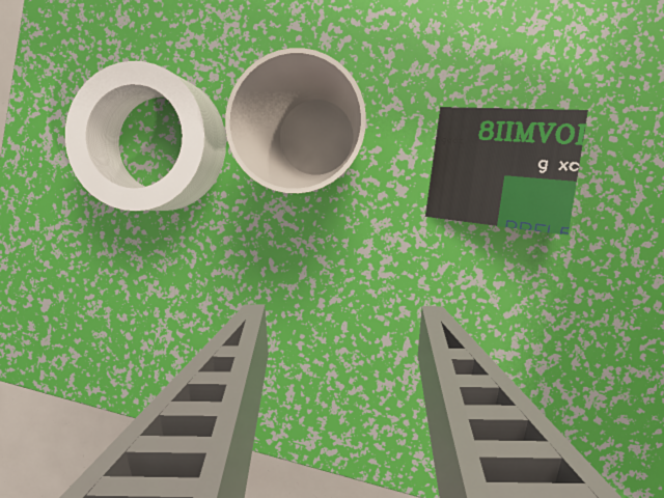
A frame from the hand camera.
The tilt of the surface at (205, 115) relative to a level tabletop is 89°.
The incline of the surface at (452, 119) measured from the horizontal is 24°.
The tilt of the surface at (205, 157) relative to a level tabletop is 88°.
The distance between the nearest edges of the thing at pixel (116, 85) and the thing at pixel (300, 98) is 0.03 meters.
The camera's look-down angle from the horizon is 81°.
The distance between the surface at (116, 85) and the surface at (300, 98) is 0.14 meters.
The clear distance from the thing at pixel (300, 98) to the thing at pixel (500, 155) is 0.06 meters.
